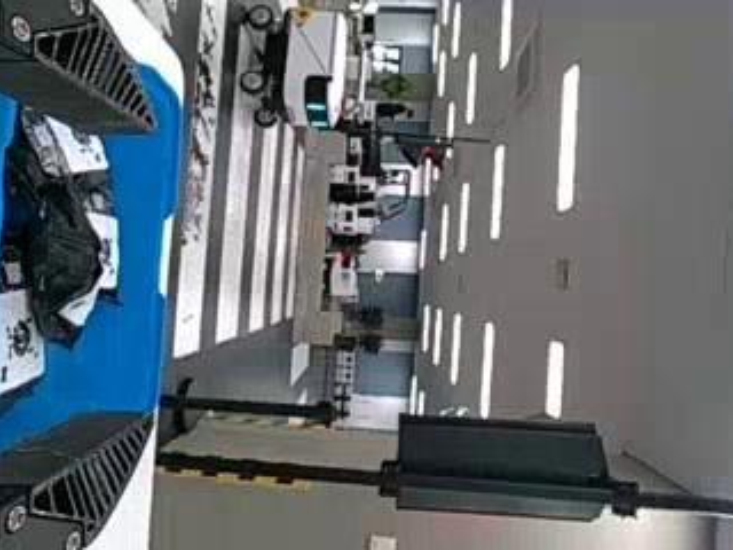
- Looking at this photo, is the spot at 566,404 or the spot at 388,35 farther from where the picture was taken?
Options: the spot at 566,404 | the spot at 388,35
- the spot at 388,35
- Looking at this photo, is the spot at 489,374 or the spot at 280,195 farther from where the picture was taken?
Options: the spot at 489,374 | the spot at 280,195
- the spot at 489,374
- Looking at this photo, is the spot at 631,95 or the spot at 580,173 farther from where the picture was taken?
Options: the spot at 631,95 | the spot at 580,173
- the spot at 580,173
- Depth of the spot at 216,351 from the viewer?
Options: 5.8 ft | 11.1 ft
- 11.1 ft
